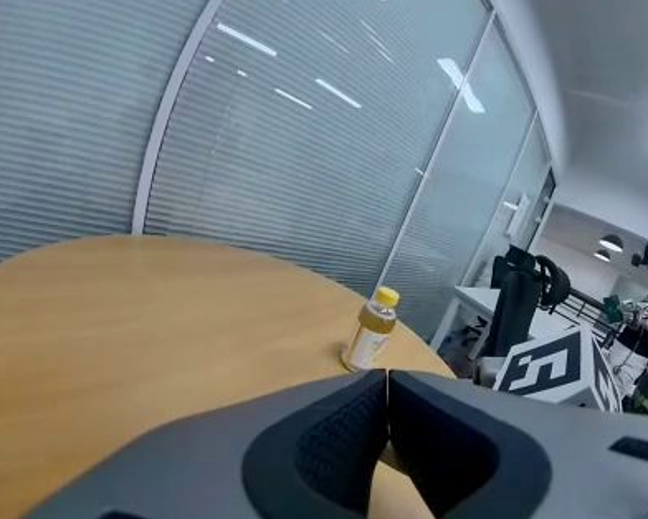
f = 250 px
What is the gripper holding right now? Nothing
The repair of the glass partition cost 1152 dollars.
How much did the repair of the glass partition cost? The repair cost 1152 dollars.
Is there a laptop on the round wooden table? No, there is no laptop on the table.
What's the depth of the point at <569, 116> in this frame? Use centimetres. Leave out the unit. 180.6
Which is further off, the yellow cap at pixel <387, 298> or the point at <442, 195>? point at <442, 195>
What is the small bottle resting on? The small bottle is on the wooden table.
